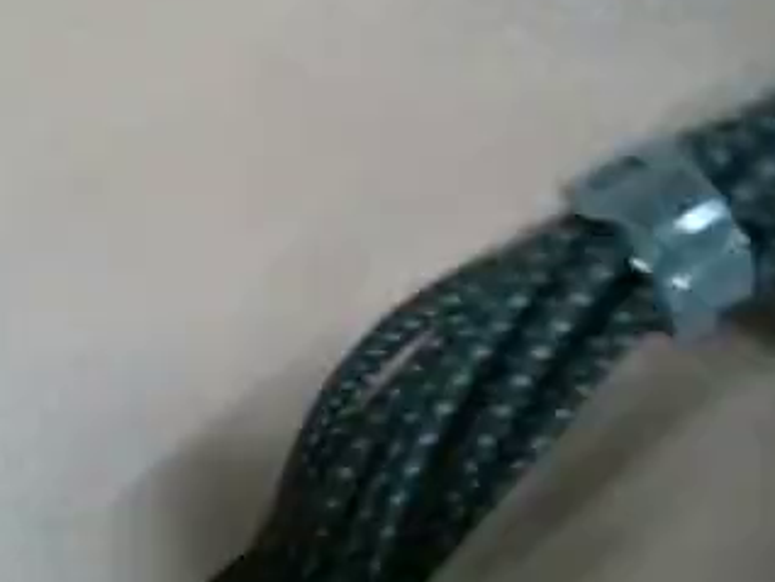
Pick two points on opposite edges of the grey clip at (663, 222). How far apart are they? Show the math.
Real span ≈ 2.5 cm
Endpoints: (613, 161), (733, 308)
Span in pixels = √((733 − 613)² + (308 − 161)²) = 190 px
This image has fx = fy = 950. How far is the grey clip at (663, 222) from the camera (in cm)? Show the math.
Depth = focal length × real span ÷ span in pixels = 950 × 2.5 ÷ 190 = 12.5 cm
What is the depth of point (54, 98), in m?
0.139
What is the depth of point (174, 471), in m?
0.144
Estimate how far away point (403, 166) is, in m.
0.135
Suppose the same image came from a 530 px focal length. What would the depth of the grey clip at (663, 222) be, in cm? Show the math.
Depth = focal length × real span ÷ span in pixels = 530 × 2.5 ÷ 190 = 7.0 cm
